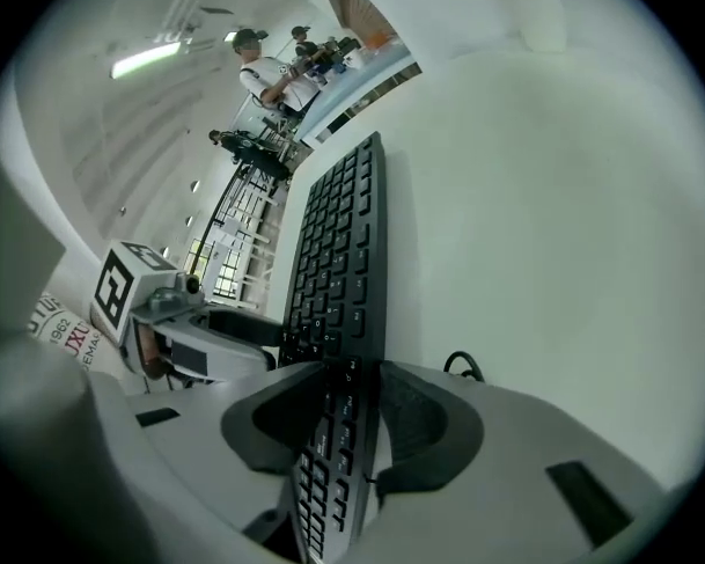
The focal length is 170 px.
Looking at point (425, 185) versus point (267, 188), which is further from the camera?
point (267, 188)

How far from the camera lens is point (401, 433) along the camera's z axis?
0.232ft

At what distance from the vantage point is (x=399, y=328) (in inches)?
4.25

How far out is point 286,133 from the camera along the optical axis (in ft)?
11.182

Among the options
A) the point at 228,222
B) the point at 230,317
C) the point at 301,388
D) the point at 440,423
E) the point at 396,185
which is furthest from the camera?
the point at 228,222

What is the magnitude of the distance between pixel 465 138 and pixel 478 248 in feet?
0.324

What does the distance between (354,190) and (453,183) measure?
0.252 feet

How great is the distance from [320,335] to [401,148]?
0.617 feet

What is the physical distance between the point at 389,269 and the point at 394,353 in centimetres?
5.9

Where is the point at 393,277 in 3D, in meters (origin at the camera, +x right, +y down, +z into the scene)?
(0.029, -0.003, 0.121)

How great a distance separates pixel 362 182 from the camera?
0.130 meters

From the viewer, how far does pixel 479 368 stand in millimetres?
70

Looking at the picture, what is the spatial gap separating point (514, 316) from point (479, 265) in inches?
1.27

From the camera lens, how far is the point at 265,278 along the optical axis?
243.2cm

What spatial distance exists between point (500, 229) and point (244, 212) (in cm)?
382.6

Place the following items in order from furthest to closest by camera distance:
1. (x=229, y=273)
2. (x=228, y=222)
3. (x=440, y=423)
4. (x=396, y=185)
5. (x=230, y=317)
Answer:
(x=229, y=273)
(x=228, y=222)
(x=230, y=317)
(x=396, y=185)
(x=440, y=423)

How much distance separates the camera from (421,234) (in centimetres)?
11.3

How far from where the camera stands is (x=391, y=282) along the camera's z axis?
12.1 cm

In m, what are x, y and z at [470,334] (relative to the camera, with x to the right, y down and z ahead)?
(0.061, 0.027, 0.078)

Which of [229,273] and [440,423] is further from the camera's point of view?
[229,273]

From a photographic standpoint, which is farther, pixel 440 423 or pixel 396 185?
pixel 396 185

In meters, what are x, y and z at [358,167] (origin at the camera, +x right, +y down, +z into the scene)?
(0.005, -0.103, 0.140)

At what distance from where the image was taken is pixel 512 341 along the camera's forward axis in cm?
6.3
